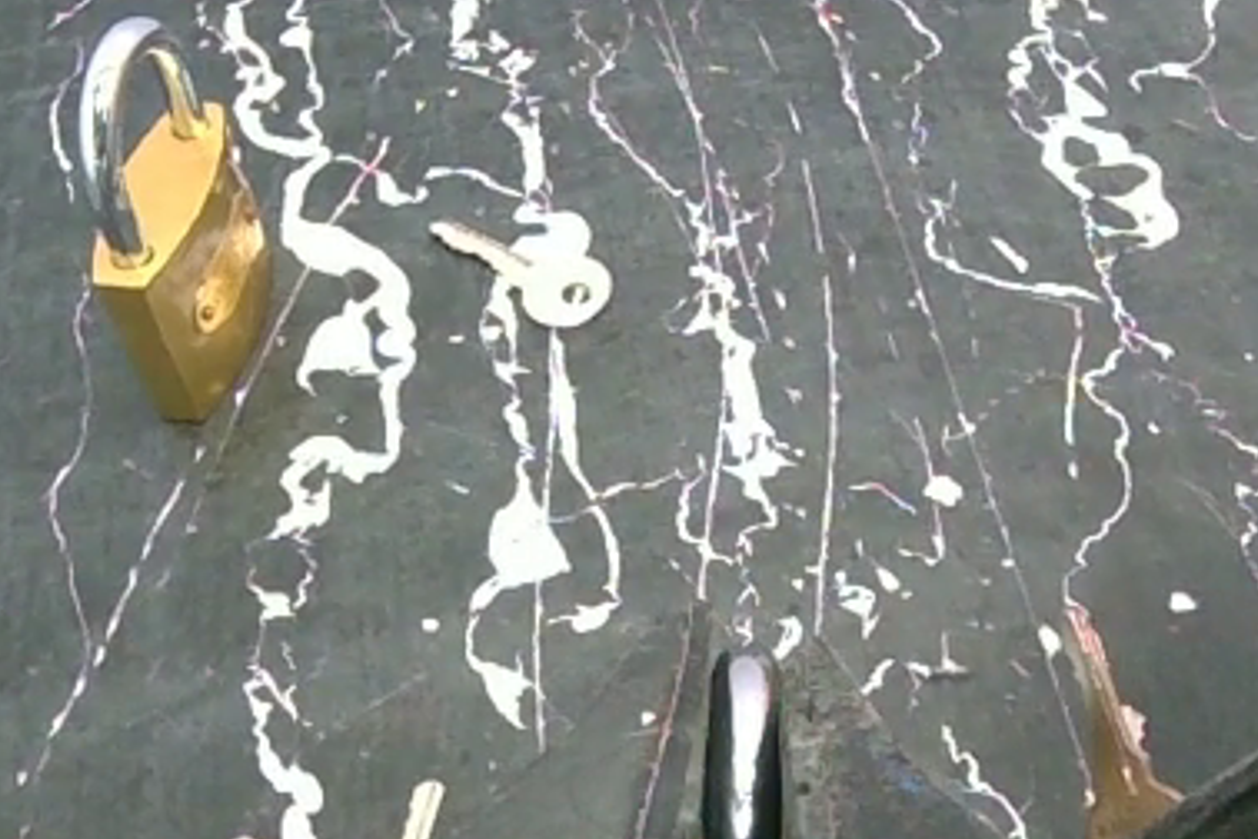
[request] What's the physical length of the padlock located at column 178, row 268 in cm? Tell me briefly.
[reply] It comes to about 7.4 cm.
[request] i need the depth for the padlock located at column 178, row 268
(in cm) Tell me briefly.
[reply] It's about 25.6 cm away.
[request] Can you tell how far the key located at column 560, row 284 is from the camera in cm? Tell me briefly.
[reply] Looks like 30.2 cm.
